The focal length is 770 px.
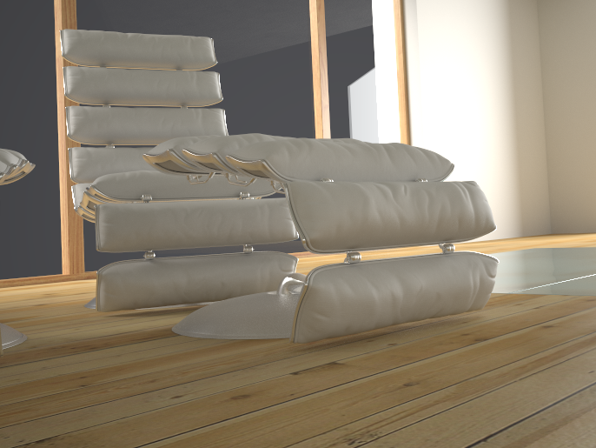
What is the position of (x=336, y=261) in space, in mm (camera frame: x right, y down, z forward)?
(218, 208, 4318)

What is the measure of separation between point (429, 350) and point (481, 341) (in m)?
0.12

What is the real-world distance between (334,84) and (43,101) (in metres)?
2.18

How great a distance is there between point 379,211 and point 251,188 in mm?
906

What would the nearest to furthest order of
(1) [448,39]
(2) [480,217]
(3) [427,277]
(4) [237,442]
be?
(4) [237,442]
(3) [427,277]
(2) [480,217]
(1) [448,39]

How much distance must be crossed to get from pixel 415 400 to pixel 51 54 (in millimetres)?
3271

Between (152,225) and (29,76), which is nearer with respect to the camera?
(152,225)

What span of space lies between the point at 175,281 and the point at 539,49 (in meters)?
6.12

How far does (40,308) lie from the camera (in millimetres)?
2459

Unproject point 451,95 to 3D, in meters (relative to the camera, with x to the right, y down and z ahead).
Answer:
(1.24, -1.04, 6.10)

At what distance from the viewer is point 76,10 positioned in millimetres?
3863

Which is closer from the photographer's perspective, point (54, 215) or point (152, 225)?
point (152, 225)

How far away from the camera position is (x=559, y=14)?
23.5 ft

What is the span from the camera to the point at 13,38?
363 cm

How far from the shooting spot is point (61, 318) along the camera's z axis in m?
2.13

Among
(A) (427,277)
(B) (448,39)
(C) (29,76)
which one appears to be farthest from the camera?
(B) (448,39)

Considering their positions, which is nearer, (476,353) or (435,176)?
(476,353)

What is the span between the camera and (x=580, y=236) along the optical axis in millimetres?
6301

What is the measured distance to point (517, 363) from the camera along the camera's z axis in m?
1.15

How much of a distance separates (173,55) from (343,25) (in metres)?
2.70

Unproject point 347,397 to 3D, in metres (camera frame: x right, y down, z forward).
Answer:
(0.06, 0.22, 1.00)

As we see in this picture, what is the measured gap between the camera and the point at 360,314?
140 centimetres

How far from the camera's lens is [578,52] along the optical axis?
23.1 feet
